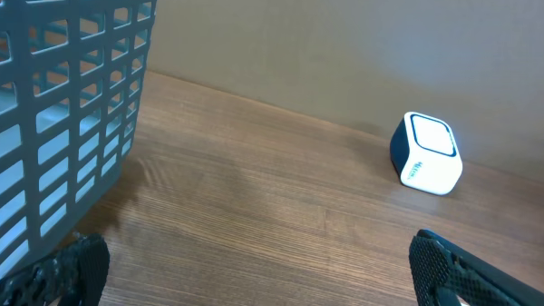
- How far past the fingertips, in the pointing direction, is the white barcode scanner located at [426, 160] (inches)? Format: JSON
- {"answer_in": 12.9}
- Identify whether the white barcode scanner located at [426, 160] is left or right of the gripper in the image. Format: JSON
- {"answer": "right"}
